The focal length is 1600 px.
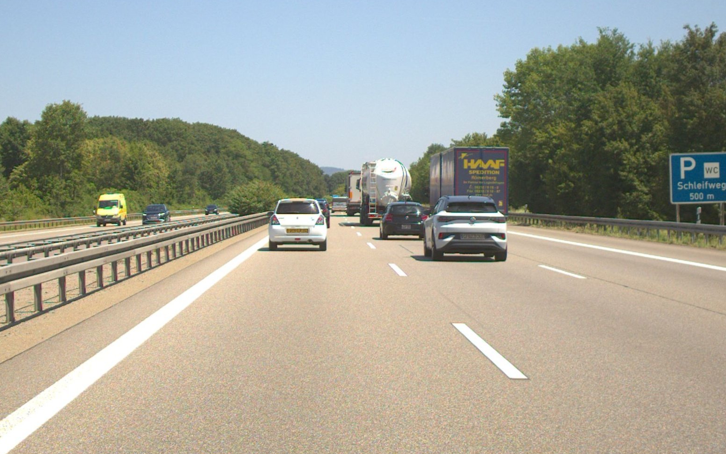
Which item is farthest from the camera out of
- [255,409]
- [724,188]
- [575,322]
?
[724,188]

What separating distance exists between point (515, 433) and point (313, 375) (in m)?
3.60

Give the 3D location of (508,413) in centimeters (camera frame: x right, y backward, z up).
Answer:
(104, -1153, -132)

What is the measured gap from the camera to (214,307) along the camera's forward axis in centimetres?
2223

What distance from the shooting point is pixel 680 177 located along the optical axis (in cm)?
7505

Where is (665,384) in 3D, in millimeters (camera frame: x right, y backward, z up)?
(2523, -13453, -1305)

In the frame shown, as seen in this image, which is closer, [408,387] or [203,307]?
[408,387]

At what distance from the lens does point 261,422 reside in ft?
36.0

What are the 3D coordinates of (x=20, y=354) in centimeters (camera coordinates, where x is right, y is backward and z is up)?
(-332, -1550, -123)

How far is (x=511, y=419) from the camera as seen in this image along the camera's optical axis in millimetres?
11212

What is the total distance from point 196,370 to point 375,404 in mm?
2725

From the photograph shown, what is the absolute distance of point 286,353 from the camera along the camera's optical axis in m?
15.7

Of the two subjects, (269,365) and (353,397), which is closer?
(353,397)

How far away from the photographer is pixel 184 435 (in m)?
10.3

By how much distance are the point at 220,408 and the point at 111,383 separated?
1784 millimetres

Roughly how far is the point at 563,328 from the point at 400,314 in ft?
8.76

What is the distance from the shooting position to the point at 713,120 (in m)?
71.9

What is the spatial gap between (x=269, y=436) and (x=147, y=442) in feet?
2.57

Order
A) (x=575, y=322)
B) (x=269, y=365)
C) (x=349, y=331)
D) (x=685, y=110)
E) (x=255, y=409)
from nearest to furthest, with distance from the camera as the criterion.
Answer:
(x=255, y=409), (x=269, y=365), (x=349, y=331), (x=575, y=322), (x=685, y=110)

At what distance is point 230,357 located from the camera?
15.3m

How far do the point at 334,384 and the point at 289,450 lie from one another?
334 centimetres

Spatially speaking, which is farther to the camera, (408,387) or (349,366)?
(349,366)

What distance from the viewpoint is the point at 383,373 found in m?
14.2
